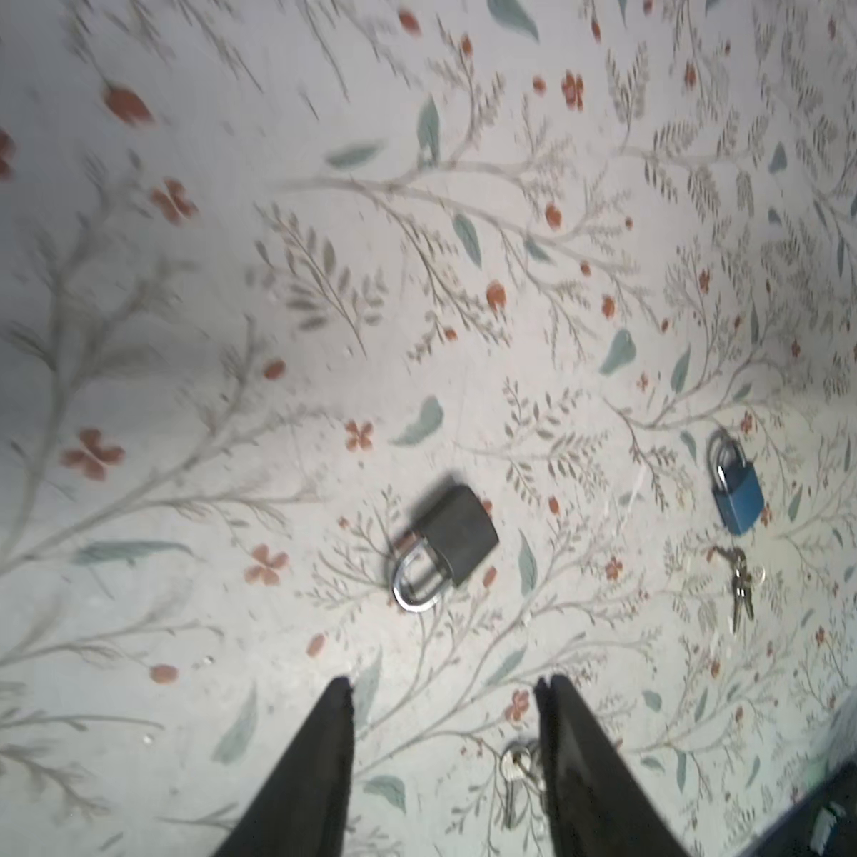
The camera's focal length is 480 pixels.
If you traced a finger across the picture starting from its right side, would it hit the black padlock at column 453, row 541 after the blue padlock at column 737, row 493?
a. yes
b. no
a
If a strip of tape covers one side edge of the picture far enough to hide the blue padlock at column 737, row 493 but not the black padlock at column 453, row 541, which edge is it on: left or right?
a. left
b. right
b
Moving straight from the camera at a steady speed, which of the black padlock at column 453, row 541 or the blue padlock at column 737, row 493 would be reached later?
a. the blue padlock
b. the black padlock
a
To make the blue padlock at column 737, row 493 as far from the camera as the black padlock at column 453, row 541, which way would the blue padlock at column 737, row 493 need to move, toward the camera or away from the camera?
a. toward the camera
b. away from the camera
a
